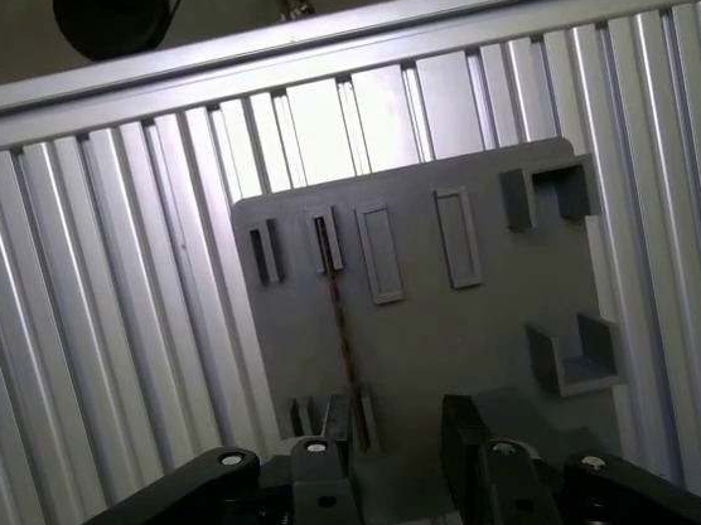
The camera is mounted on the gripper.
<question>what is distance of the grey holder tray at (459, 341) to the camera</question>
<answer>11.8 inches</answer>
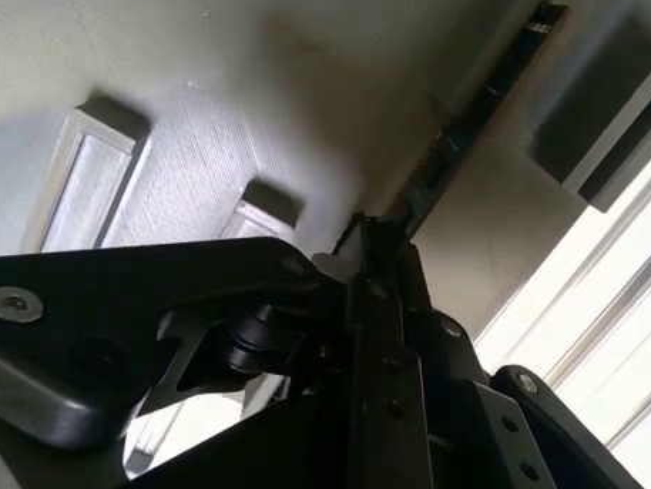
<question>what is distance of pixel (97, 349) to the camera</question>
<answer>2.9 inches</answer>
